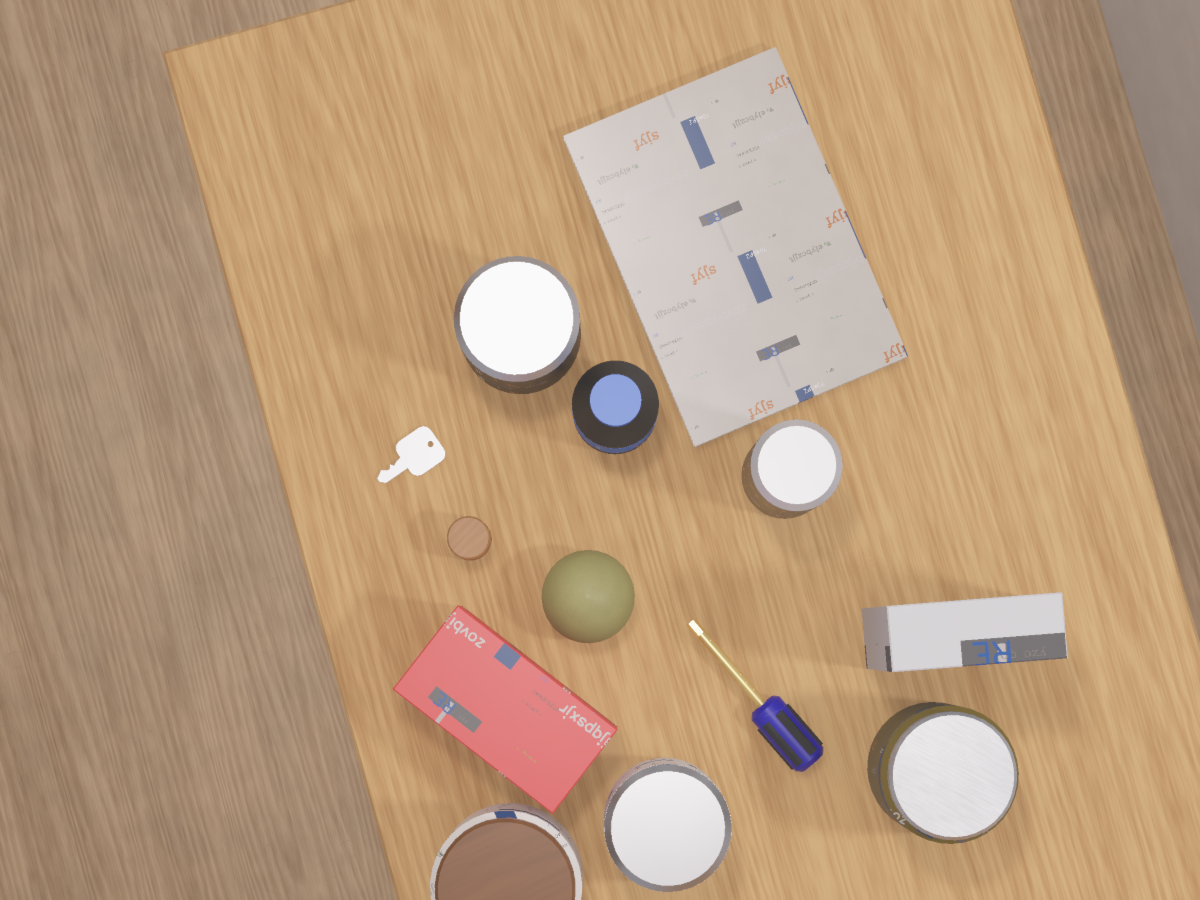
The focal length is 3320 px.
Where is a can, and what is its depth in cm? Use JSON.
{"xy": [791, 469], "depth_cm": 191.5}
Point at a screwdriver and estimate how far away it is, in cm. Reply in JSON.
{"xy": [770, 713], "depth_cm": 201.7}
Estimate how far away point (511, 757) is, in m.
1.964
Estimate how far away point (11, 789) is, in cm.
271.5
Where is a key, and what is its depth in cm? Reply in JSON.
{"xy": [415, 454], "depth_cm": 204.6}
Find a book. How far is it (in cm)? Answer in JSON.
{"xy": [735, 247], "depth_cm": 204.3}
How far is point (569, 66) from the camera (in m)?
2.063
